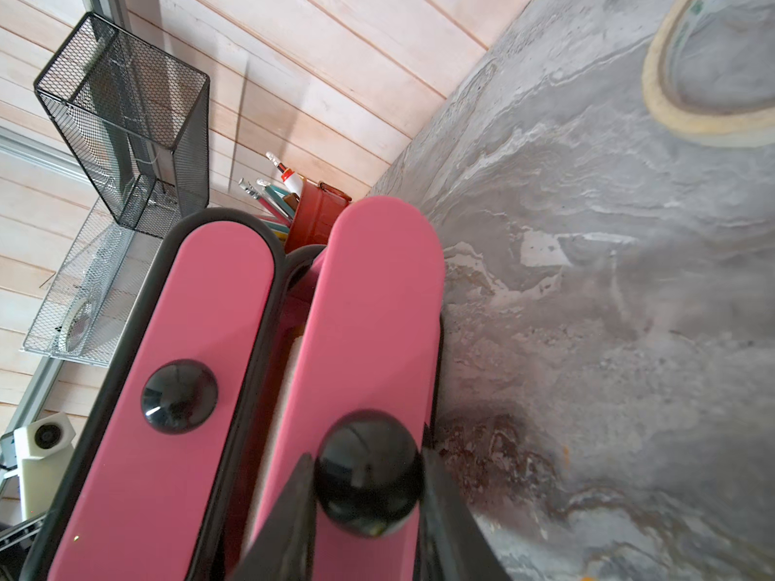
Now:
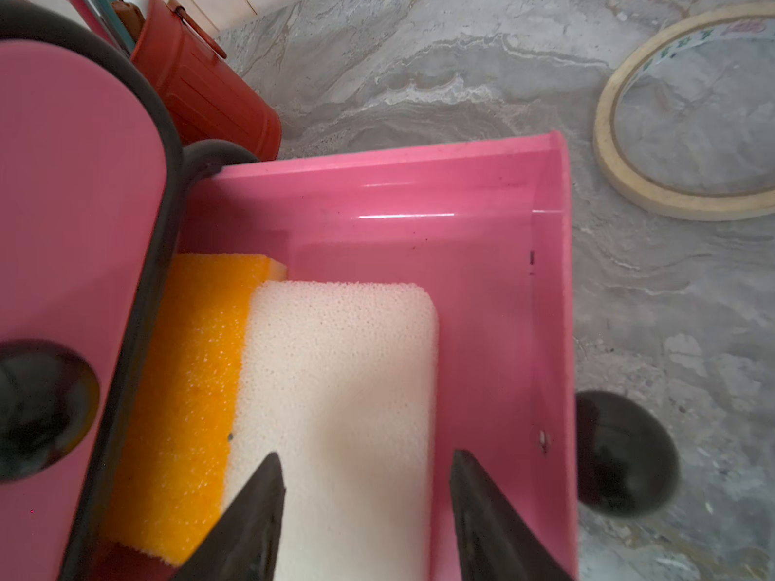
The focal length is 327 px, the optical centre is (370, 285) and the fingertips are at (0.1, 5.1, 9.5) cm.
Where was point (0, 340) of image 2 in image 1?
[181, 358]
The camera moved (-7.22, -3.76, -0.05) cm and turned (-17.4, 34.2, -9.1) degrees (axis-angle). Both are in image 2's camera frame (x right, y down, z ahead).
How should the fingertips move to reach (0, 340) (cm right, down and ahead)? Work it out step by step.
In image 1: (181, 358)
Lens distortion: small
Corrected for the turn = (181, 358) rotated by (17.4, -34.2, 9.1) degrees = (-311, 188)
Shift in x = -311 - 0 = -311 px
Pixels from centre = -311 - 370 = -681 px
Depth = (focal length * move right - pixels from centre * move ahead) / shift = (327 * (-7.22) - (-681) * (-0.05)) / (-311) = (-2360.94 - 34.05) / (-311) = -2394.99 / (-311) = 7.7 cm
Right of the camera = (x - centre x) * depth / focal length = (0 - 370) * 7.7 / 327 = -8.7 cm
Down from the camera = (y - centre y) * depth / focal length = (340 - 285) * 7.7 / 327 = 1.3 cm
From the fingertips = (right, down, depth) - fingertips = (-8.7, 1.3, 7.7) - (0.1, 5.1, 9.5) = (-8.8, -3.8, -1.8) cm
Is that point where the fingertips would close? no
